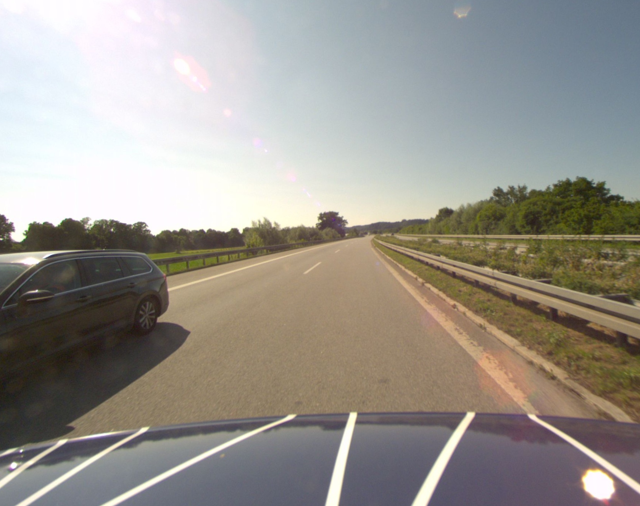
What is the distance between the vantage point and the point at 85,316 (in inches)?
187

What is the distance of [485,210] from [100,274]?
2109 inches

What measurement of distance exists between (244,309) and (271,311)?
790mm

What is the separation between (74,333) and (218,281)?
9.55m

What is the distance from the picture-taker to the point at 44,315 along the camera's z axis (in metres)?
4.23

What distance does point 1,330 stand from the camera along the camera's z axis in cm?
379

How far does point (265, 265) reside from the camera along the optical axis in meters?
20.5

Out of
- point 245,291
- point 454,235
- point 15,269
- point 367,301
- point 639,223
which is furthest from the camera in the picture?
point 454,235

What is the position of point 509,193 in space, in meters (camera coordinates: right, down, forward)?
(43.04, -13.48, 73.88)

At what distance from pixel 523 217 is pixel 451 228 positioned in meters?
32.7

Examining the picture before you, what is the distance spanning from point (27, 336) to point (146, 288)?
219 centimetres

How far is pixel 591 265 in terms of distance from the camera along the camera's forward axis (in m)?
5.61

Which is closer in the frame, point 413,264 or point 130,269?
point 130,269

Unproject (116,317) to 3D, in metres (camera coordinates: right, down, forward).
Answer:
(-2.82, 0.90, 5.27)

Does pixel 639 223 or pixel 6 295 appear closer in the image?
pixel 6 295

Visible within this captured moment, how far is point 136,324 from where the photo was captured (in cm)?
575

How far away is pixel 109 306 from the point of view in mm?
5198

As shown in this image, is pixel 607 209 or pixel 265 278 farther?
pixel 607 209

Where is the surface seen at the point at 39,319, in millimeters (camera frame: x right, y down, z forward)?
(-2987, 703, 4128)

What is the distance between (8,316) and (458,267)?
29.6 feet

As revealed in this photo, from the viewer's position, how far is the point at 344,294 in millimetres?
9836

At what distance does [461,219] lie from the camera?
208 ft

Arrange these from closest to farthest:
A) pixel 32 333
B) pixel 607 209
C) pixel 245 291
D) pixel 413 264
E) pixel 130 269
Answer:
1. pixel 32 333
2. pixel 130 269
3. pixel 245 291
4. pixel 413 264
5. pixel 607 209
